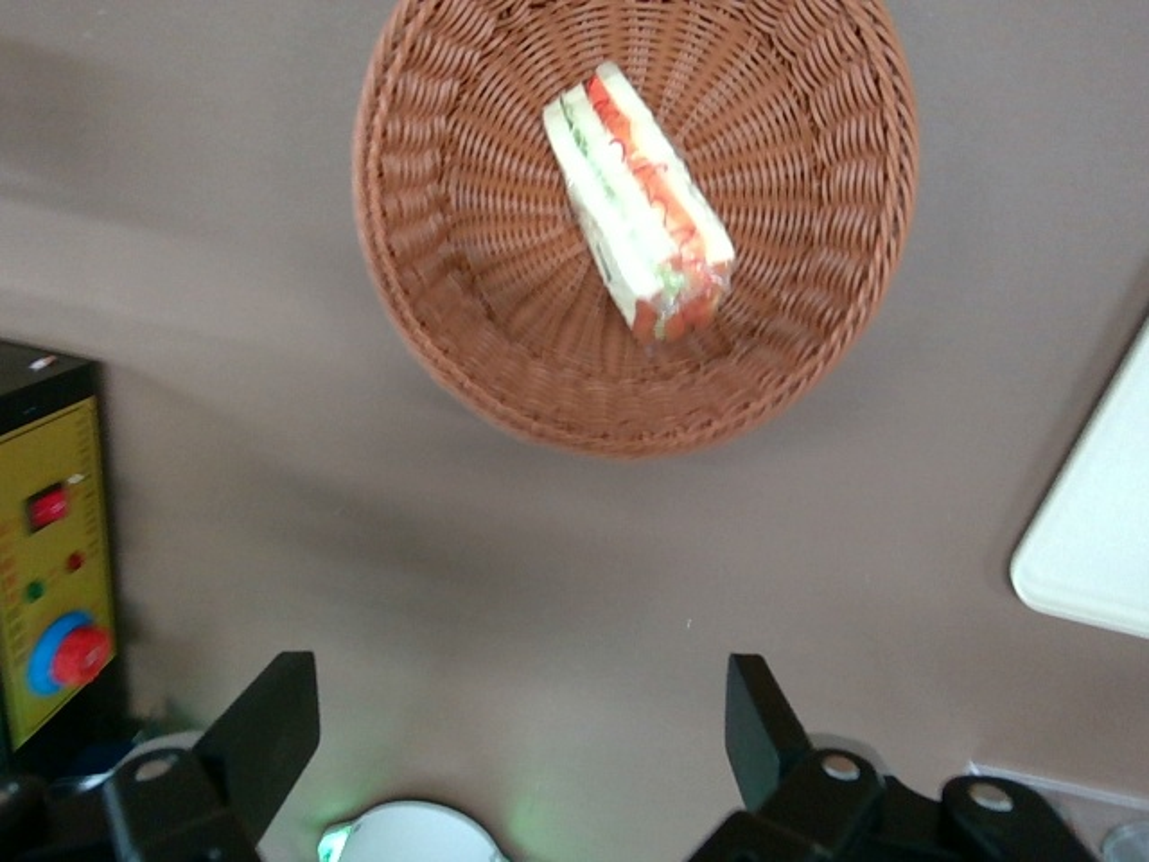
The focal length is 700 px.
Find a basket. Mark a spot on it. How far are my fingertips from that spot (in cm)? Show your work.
Where the fingertips would meet: at (527, 663), depth: about 16.3 cm
Basket: at (783, 97), depth: about 37.8 cm
Ahead = object depth - fingertip depth = 37.8 - 16.3 = 21.5 cm
Right of the fingertips: about 12.4 cm
Down from the fingertips: about -24.0 cm
Distance = sqrt(ahead^2 + right^2 + down^2) = sqrt(21.5^2 + 12.4^2 + (-24.0)^2) = 34.5 cm
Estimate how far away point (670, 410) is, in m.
0.42
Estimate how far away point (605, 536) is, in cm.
50.2
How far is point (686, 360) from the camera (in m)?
0.43
